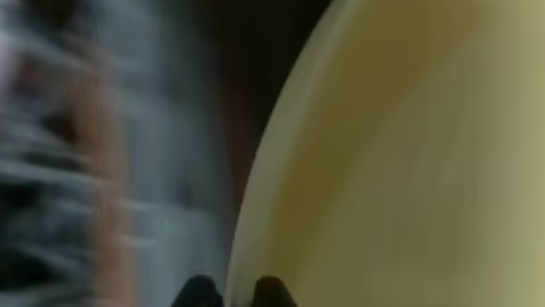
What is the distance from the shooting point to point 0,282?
0.294 meters

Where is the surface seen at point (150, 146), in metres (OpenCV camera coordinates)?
(-0.057, -0.003, 0.295)

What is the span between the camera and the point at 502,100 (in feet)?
0.490

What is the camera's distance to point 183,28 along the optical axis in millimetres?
300

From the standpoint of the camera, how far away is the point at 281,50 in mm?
296

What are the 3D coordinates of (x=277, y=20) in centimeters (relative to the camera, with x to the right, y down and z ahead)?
(0.2, -6.2, 29.8)

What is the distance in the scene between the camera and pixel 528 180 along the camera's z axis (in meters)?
0.152

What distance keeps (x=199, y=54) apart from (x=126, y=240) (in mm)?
91

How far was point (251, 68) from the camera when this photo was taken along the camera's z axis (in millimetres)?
297

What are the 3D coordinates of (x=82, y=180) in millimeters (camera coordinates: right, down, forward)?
(-88, 12, 295)

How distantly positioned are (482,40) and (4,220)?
0.236m

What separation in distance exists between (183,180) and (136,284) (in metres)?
0.050

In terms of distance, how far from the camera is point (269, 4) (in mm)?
299

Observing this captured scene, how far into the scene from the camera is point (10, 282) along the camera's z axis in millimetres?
294

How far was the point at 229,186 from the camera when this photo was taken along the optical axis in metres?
0.291

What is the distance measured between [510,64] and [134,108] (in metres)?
0.190

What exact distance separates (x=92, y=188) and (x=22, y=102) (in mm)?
55
